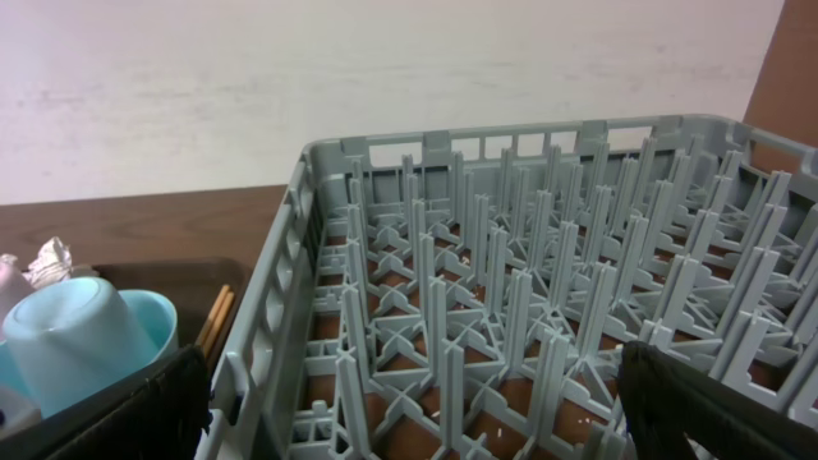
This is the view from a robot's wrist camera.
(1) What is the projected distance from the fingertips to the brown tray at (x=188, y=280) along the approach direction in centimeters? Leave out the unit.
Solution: 28.2
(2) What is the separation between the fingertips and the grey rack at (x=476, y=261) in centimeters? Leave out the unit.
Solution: 29.7
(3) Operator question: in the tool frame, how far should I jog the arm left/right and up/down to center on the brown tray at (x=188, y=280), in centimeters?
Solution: 22.0 to the left, 14.9 down
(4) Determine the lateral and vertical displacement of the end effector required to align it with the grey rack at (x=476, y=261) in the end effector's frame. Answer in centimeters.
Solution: 6.4 to the right, 11.6 down
